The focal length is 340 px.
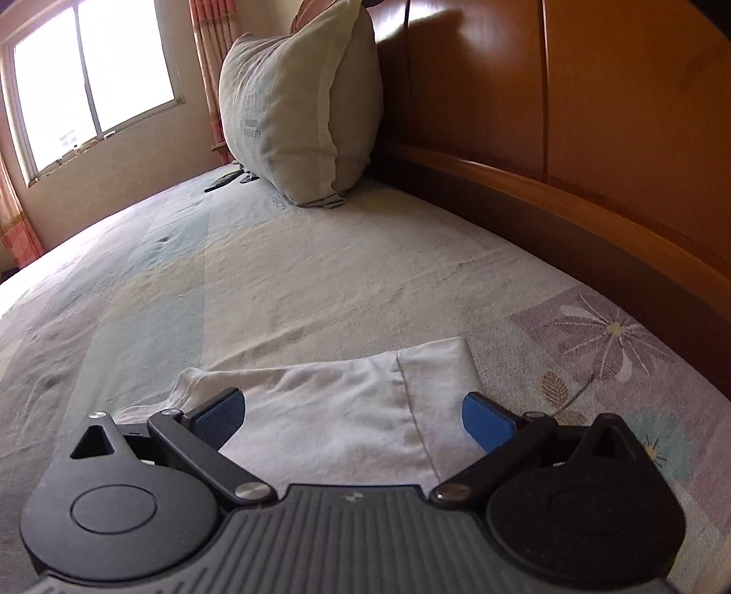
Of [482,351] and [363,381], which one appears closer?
[363,381]

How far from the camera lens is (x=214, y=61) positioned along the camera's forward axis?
1599mm

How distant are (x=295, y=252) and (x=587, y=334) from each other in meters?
0.32

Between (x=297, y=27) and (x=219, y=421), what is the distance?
59.29 inches

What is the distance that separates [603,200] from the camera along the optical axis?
20.9 centimetres

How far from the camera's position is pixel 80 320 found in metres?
0.38

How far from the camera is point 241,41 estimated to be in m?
0.68

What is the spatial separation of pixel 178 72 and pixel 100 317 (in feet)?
7.51

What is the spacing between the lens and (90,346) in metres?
0.32

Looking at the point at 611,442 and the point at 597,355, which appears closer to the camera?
the point at 611,442

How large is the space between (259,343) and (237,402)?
0.15 meters

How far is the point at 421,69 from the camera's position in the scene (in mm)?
382

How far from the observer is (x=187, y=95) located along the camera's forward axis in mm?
1790

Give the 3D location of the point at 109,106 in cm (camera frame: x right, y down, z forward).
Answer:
(-178.4, -150.2, 163.4)

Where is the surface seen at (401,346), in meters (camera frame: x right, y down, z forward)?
(0.032, 0.023, 0.234)

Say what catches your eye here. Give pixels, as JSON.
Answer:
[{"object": "window", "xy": [92, 82]}]

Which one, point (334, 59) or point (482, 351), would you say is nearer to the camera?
point (482, 351)

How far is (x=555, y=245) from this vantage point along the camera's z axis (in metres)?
0.28
